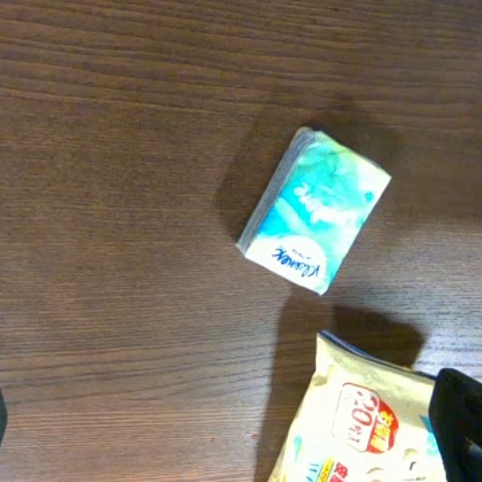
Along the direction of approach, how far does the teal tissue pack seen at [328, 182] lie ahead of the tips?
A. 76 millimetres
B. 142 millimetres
B

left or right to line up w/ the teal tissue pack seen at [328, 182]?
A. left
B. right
B

